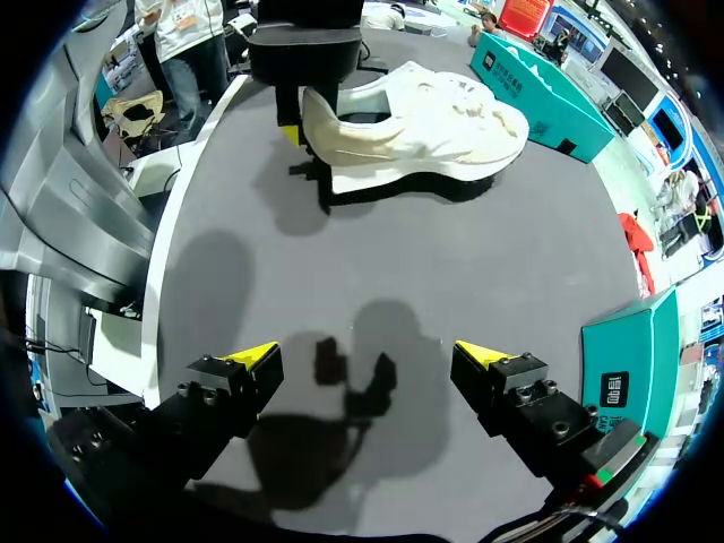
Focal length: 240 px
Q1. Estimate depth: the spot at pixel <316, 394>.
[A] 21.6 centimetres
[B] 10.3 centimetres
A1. [A] 21.6 centimetres

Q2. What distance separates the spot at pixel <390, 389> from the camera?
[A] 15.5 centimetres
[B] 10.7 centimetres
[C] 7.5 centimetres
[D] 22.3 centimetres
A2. [D] 22.3 centimetres

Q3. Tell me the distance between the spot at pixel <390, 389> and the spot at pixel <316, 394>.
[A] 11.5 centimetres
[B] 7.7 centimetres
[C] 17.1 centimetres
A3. [B] 7.7 centimetres

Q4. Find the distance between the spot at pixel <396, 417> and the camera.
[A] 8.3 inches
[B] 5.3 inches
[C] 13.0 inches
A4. [A] 8.3 inches

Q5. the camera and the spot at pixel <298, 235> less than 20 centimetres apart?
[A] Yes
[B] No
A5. [B] No

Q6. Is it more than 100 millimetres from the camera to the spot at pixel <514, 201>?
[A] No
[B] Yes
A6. [B] Yes

